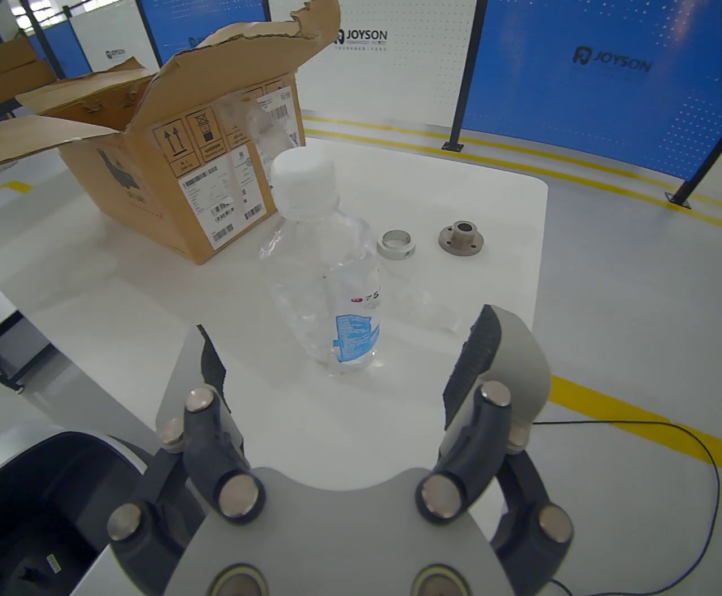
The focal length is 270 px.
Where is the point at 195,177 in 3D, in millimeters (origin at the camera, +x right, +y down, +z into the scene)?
(-168, -132, 290)

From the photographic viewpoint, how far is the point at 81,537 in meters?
0.445

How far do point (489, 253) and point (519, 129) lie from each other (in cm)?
181.9

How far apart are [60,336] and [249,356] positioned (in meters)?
0.230

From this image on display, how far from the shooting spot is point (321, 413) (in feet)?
0.743

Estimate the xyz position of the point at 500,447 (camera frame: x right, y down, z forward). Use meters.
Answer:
(0.036, 0.036, 0.063)

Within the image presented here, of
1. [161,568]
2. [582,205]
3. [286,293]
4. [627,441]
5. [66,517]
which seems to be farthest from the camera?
[582,205]

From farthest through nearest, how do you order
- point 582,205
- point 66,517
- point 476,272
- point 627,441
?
point 582,205 > point 627,441 > point 66,517 > point 476,272

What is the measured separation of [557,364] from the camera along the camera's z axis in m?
0.887

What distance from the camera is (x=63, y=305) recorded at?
31.9 cm

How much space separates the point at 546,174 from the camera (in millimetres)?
1592

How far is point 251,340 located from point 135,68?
598 millimetres

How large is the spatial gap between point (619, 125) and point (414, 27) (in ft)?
4.218

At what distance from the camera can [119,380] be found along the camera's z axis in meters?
0.255

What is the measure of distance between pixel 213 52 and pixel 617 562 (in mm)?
1158

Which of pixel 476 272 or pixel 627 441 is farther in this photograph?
pixel 627 441

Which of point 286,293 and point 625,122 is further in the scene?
point 625,122

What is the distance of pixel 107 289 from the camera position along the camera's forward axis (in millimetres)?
330

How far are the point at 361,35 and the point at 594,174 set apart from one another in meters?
1.669

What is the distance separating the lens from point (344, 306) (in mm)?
180

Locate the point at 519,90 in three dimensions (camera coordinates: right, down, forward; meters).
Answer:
(0.985, -1.198, 1.432)

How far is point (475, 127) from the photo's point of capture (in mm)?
1675

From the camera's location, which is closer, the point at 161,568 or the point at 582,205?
the point at 161,568
